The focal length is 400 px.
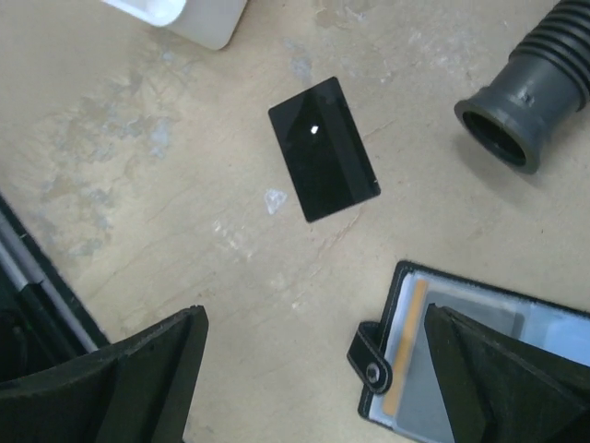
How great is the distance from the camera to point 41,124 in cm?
36.2

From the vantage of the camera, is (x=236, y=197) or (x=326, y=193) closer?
(x=326, y=193)

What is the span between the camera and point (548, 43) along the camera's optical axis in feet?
0.588

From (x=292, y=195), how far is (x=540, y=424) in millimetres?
215

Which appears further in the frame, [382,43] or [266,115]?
[266,115]

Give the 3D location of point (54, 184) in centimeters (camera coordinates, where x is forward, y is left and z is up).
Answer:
(35.5, 20.5, 3.2)

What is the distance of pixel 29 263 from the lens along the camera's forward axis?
1.190 ft

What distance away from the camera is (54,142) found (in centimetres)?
35.6

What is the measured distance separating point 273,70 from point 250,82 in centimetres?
1.9

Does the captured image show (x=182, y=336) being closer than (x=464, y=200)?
Yes

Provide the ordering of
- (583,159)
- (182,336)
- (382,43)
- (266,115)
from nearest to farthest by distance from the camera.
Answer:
(182,336) < (583,159) < (382,43) < (266,115)

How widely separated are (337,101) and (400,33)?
57 mm

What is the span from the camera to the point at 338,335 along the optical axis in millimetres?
259

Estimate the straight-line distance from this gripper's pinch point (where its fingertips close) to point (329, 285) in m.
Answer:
0.116

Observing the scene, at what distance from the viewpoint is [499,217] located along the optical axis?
0.225 m

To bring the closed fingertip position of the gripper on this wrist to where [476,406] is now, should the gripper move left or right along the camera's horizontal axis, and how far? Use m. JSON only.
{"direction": "right", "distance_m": 0.039}

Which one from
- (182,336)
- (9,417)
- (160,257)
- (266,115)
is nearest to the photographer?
(9,417)

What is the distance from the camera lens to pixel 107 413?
82mm

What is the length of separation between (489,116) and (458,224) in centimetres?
7.2

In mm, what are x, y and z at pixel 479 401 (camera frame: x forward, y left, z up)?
(98, -47, -46)

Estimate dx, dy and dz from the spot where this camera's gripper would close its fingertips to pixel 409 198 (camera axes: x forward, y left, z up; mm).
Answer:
(97, -63, 42)

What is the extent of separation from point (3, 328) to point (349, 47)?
345 millimetres

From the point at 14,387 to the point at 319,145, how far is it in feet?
0.717

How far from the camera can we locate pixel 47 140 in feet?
1.177

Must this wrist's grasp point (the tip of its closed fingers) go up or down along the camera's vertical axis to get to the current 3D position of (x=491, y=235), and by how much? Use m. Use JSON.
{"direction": "up", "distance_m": 0.020}

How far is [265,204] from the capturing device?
0.921ft

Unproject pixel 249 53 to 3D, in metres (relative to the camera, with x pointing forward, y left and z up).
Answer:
(0.288, 0.032, 0.119)
